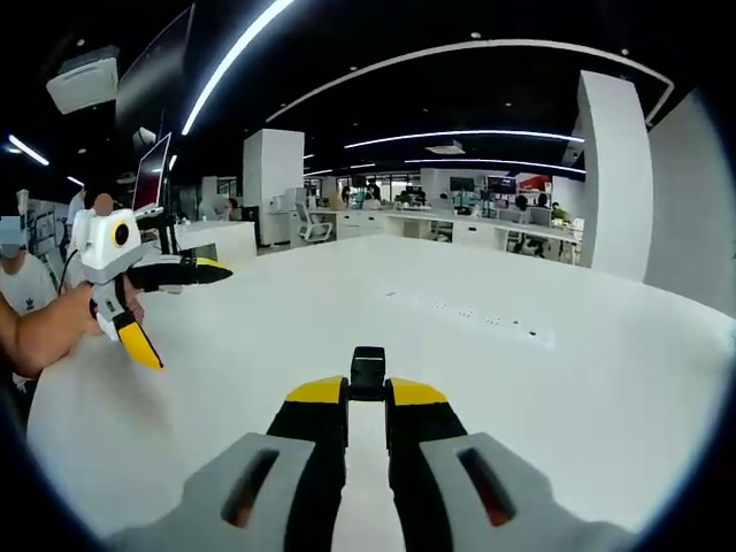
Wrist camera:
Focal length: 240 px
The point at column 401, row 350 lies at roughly 0.258 m from the camera.
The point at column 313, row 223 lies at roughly 3.389 m from the camera.
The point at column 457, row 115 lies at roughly 3.353 m from the camera.
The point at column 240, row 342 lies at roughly 0.262 m from the camera.
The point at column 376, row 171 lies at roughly 5.021 m from the camera.
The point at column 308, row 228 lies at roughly 3.358 m from the camera.
